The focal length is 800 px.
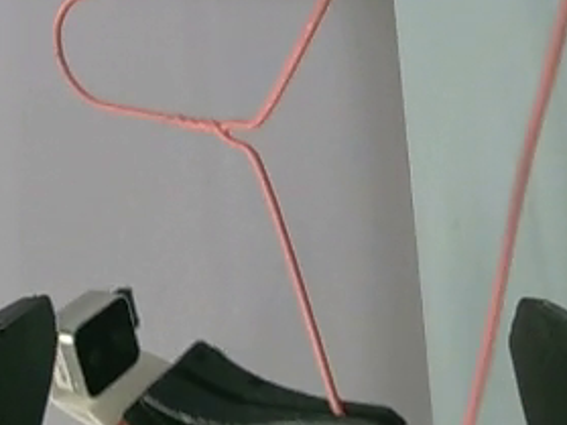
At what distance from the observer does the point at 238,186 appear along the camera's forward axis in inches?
37.04

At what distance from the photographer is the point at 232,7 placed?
3.240ft

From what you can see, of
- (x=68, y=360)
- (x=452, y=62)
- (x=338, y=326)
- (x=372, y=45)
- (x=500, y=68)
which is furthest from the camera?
(x=372, y=45)

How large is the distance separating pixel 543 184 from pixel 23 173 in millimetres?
557

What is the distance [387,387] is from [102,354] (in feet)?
1.929

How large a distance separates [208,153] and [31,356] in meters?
0.812

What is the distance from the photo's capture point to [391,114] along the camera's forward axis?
100.1cm

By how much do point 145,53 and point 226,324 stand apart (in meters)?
0.334

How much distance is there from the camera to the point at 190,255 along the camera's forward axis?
91.1 cm

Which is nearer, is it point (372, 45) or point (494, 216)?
point (494, 216)

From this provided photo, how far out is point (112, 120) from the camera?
92.3 centimetres

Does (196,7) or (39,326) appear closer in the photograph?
(39,326)

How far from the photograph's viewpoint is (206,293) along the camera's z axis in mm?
906

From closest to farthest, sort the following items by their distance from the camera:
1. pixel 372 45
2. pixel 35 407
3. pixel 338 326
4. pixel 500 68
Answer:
pixel 35 407 < pixel 500 68 < pixel 338 326 < pixel 372 45

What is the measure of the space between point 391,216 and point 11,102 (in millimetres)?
463

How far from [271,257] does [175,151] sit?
0.546ft

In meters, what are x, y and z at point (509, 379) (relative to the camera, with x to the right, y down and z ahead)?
(0.201, 0.149, 0.705)

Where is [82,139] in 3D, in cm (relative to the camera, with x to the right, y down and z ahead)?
(-22.9, -8.3, 91.0)

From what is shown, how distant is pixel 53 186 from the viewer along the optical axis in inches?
35.09

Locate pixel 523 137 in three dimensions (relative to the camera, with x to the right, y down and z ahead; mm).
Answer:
(203, -64, 673)

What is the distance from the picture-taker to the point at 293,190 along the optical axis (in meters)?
0.955

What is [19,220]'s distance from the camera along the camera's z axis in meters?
0.876

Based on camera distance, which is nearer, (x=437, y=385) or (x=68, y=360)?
(x=68, y=360)
